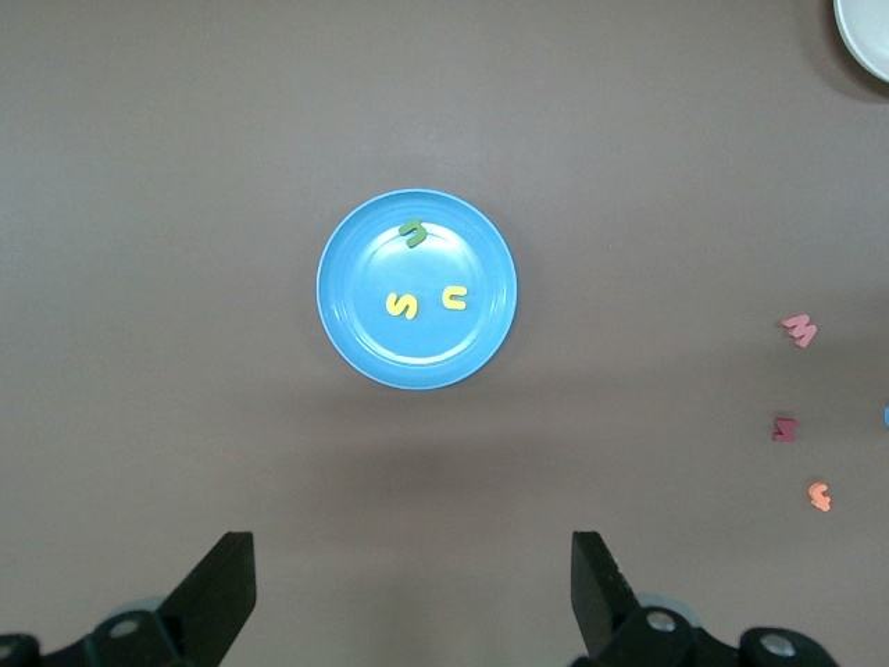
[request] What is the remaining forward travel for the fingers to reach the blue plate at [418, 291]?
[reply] Approximately 39.2 centimeters.
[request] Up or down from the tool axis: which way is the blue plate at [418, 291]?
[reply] Up.
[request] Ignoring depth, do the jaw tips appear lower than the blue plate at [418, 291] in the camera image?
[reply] Yes.
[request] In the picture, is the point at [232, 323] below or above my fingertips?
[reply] Above.
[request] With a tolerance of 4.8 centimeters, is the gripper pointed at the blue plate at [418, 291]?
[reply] No
